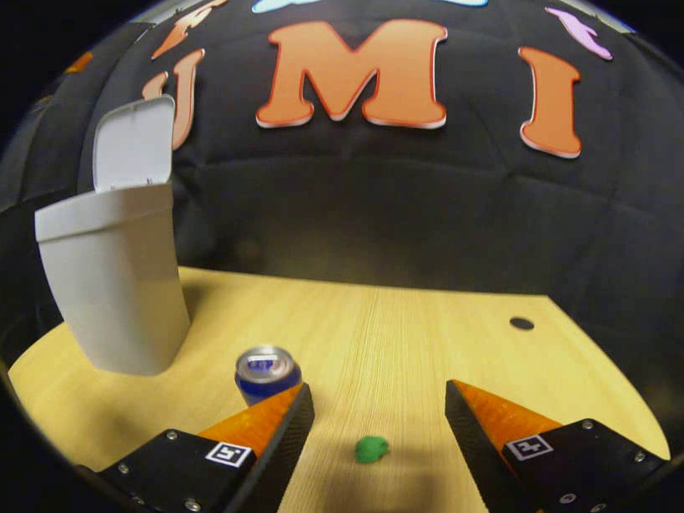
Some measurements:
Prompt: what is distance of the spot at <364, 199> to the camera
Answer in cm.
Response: That's 47.8 centimetres.

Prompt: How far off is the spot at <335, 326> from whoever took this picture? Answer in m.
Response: That's 0.419 metres.

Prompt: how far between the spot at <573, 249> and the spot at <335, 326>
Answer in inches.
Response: Just about 20.9 inches.

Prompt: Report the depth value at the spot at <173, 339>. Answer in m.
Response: I'd say 0.333 metres.

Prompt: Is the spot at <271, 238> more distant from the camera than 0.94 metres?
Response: No

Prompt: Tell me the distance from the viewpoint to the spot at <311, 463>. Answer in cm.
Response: I'd say 17.9 centimetres.

